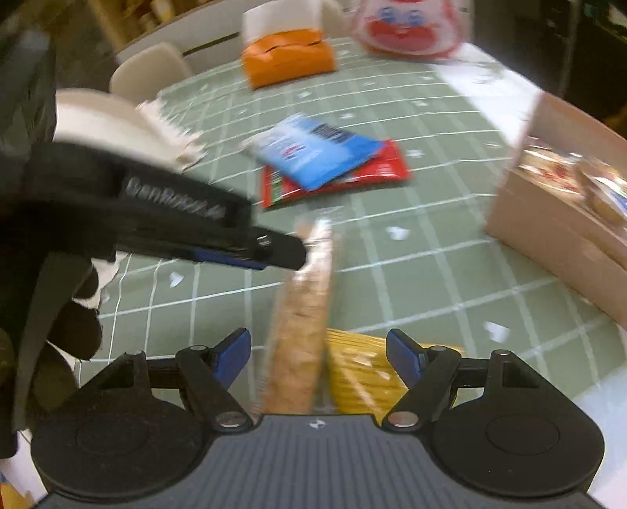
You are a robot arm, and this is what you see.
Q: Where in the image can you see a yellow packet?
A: 360,372
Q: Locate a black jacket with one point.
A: Not visible.
